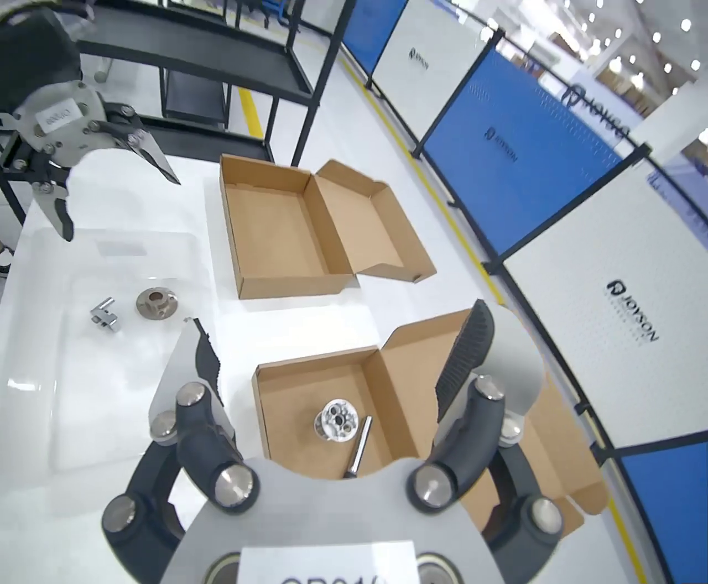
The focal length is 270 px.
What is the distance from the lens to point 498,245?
2.08 metres

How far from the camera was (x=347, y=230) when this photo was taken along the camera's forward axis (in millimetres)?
631

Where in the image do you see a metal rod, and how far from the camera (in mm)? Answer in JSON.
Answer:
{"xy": [360, 446], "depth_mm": 408}

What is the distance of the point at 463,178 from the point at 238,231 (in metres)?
2.24

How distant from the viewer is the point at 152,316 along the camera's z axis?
39.0 cm

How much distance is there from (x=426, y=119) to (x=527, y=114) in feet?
3.02

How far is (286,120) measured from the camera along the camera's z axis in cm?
154.1

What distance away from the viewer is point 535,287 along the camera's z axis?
1.79 metres

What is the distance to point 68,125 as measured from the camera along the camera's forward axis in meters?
0.22

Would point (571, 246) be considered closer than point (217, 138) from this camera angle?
No

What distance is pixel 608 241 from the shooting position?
1.44 m

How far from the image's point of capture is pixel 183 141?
29.29 inches

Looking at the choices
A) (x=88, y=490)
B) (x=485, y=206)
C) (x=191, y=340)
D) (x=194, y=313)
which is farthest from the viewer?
(x=485, y=206)

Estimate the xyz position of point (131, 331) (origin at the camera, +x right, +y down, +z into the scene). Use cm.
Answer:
(-31.1, 7.0, 37.2)

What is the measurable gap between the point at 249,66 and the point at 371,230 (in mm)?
520

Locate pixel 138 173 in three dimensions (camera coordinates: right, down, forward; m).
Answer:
(-0.406, -0.212, 0.497)

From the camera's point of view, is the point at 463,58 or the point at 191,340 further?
the point at 463,58
